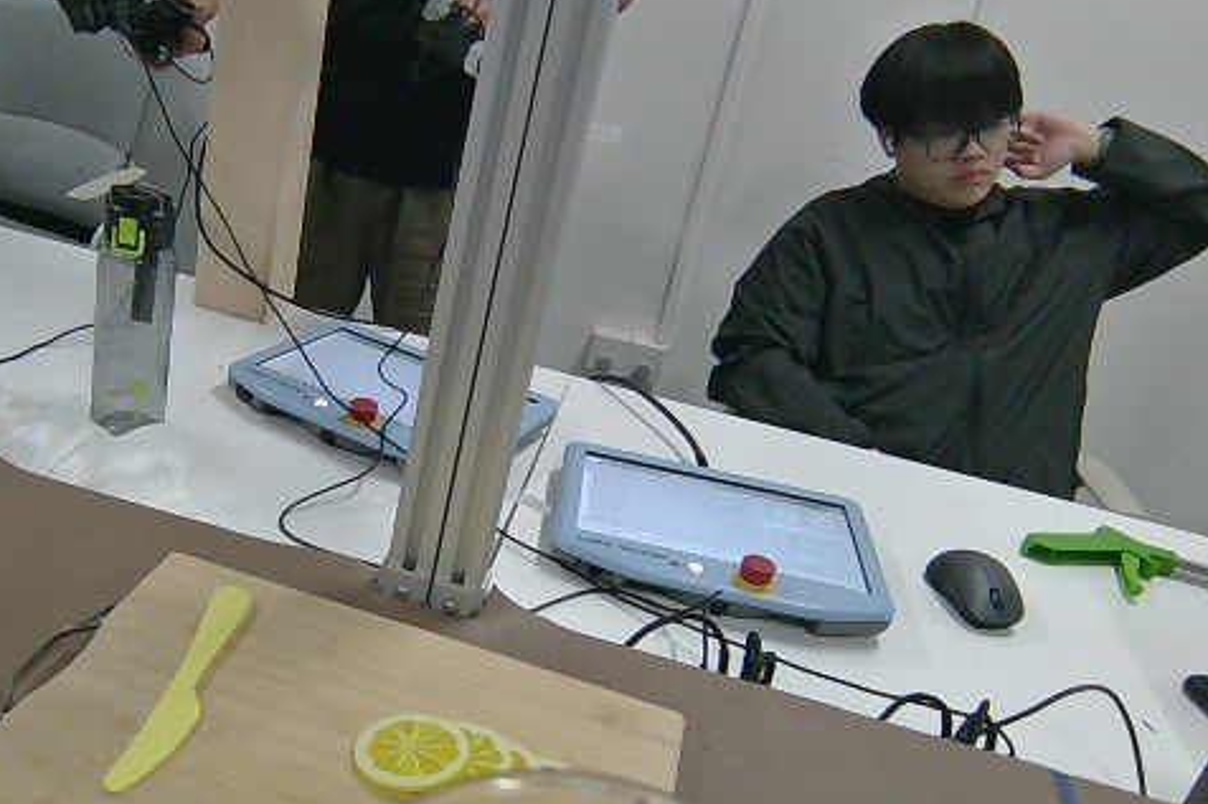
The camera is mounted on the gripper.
Q: What's the real length of the bottle at column 138, row 237, longest dimension (inches)?
A: Approximately 8.8 in
Q: The bottle at column 138, row 237 — how wide is it in reality (inches)?
A: Approximately 2.5 in
